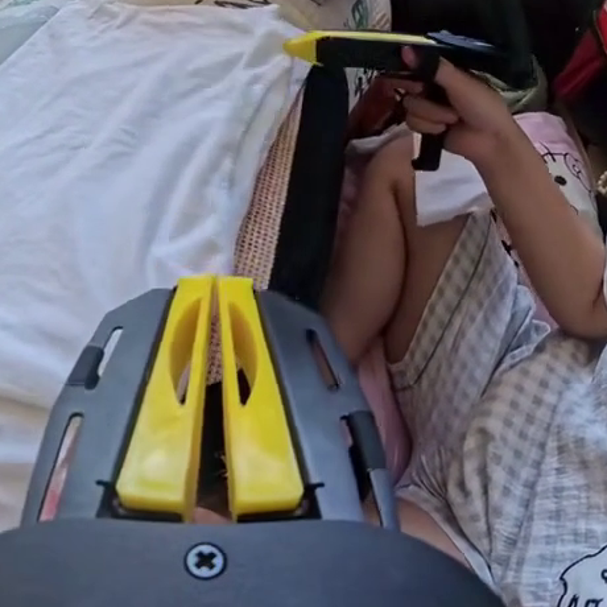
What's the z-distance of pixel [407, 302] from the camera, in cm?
65.4
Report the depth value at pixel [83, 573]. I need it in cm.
4.1
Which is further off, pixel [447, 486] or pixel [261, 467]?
pixel [447, 486]
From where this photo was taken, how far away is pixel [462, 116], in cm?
26.1
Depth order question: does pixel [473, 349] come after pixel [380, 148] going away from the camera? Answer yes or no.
no
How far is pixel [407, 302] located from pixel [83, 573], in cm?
65.1
